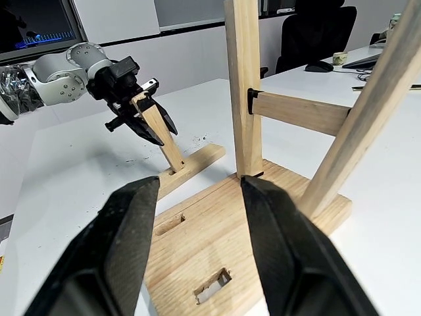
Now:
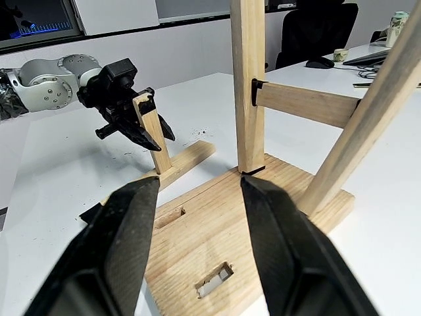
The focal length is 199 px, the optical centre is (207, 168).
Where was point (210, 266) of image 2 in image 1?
[208, 273]
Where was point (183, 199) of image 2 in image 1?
[183, 206]
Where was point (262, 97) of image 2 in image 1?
[257, 106]
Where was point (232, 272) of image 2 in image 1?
[230, 278]
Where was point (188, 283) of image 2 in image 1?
[187, 289]
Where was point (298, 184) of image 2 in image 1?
[296, 189]
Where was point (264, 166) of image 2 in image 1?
[262, 172]
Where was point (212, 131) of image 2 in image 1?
[212, 138]
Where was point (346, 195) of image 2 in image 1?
[344, 200]
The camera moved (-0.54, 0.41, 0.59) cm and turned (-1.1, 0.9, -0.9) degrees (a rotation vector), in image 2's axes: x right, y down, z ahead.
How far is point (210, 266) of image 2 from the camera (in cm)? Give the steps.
Match in image 1: (208, 273)
Lens distortion: small
Without the rotation = (208, 273) rotated by (1.1, -0.9, 0.9) degrees = (203, 268)
Disparity in x = 203 - 210 = -7 px, too small to triangulate
Depth ≈ 17.7 cm
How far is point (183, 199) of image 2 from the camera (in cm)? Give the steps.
Match in image 1: (183, 206)
Lens distortion: small
Without the rotation = (183, 206) rotated by (1.1, -0.9, 0.9) degrees = (179, 202)
Disparity in x = 179 - 183 = -4 px, too small to triangulate
Depth ≈ 24.9 cm
